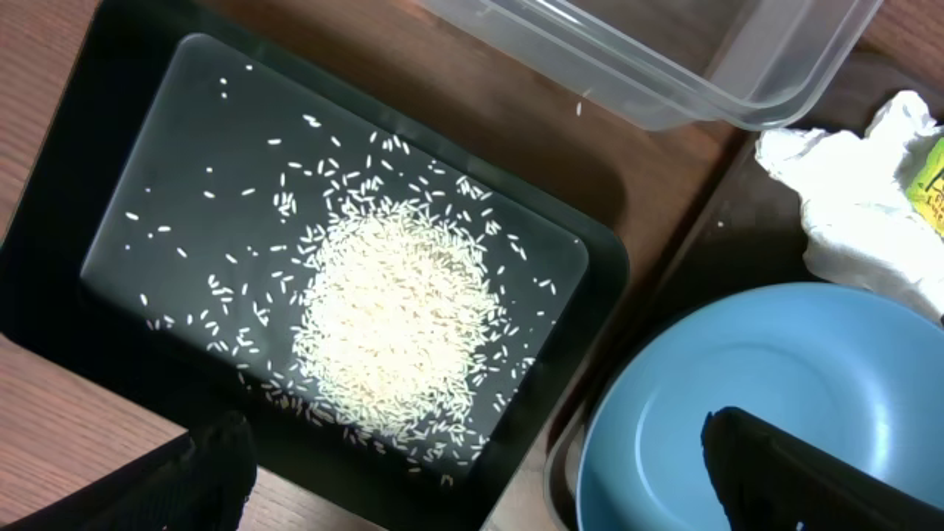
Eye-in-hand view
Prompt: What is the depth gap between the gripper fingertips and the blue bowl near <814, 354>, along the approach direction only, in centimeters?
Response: 14.0 cm

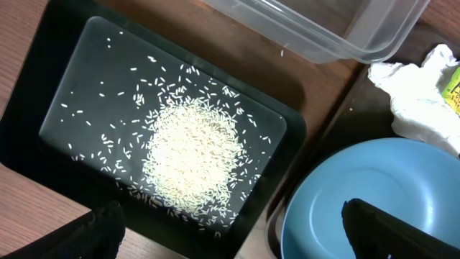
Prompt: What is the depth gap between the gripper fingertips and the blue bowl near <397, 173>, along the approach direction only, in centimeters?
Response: 14.0 cm

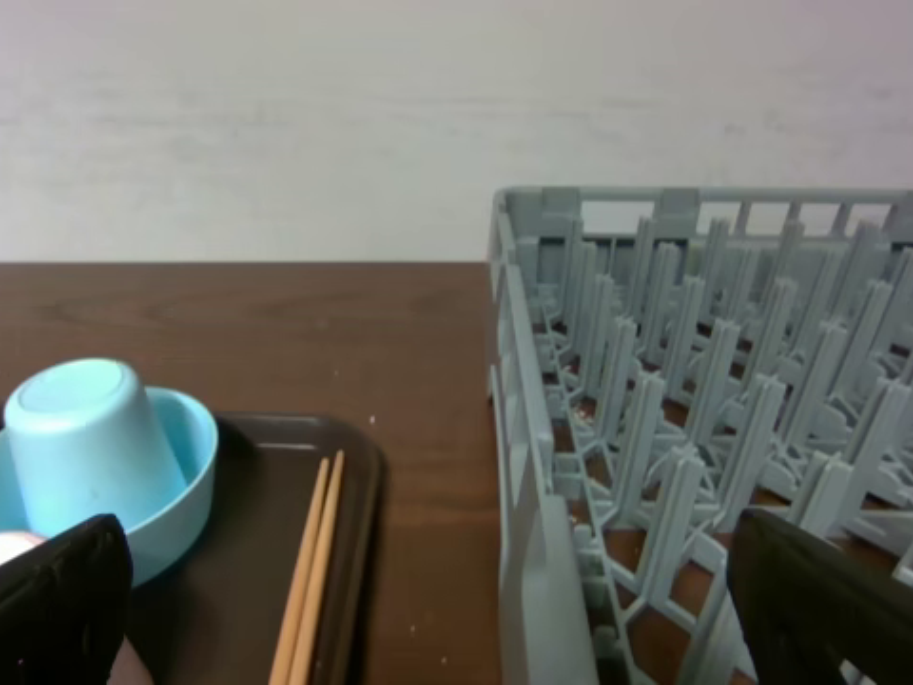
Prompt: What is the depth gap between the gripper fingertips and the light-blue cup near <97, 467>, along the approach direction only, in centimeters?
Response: 14.6 cm

